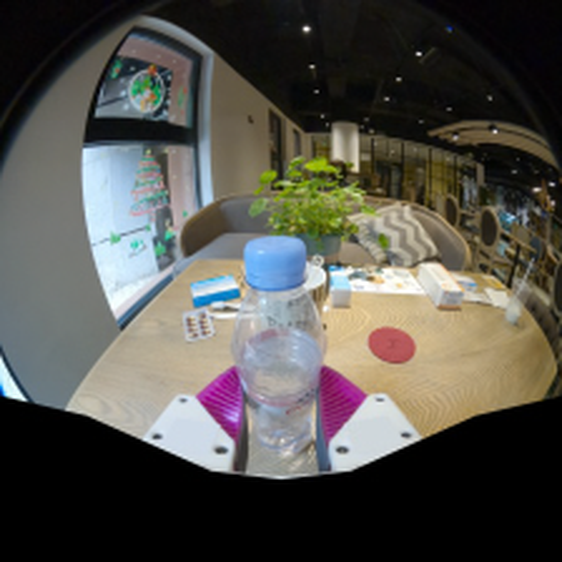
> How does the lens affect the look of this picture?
Curved, fisheye-style distortion with black edges
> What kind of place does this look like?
An indoor café or lounge area
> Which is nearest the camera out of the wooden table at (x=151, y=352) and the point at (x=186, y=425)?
the point at (x=186, y=425)
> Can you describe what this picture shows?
A gripper with purple pads is around a clear plastic bottle with a blue cap, with small boxes, a pill blister pack, a red disc and a leafy green plant beyond it.
